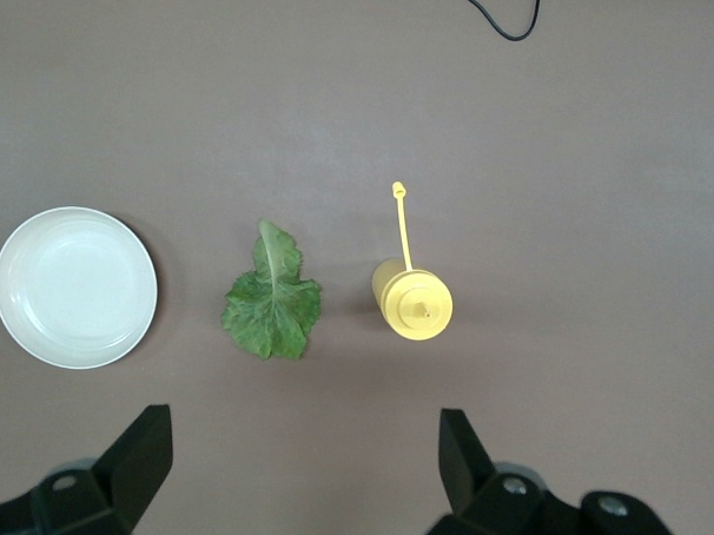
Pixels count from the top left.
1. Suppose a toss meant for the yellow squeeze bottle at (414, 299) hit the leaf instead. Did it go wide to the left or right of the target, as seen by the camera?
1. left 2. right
1
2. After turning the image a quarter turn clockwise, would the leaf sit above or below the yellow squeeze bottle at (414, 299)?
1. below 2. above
2
